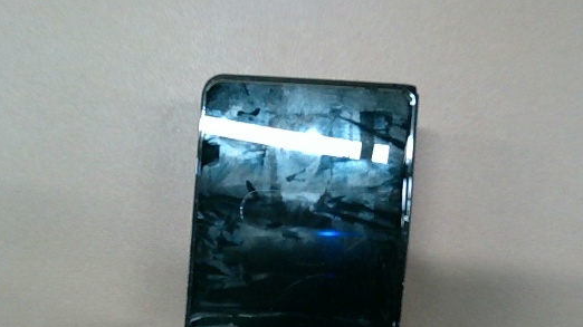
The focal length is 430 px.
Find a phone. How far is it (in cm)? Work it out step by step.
Pixel: (306, 162)
Edge pixels: (190, 270), (403, 285)
Apparent span = √((403 - 190)² + (285 - 270)²) = 214 px
Real span ≈ 6.9 cm
Distance = focal length × real span / apparent span = 430 × 6.9 / 214 = 13.9 cm
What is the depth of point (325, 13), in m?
0.178
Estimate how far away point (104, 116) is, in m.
0.181
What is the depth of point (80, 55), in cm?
18.0
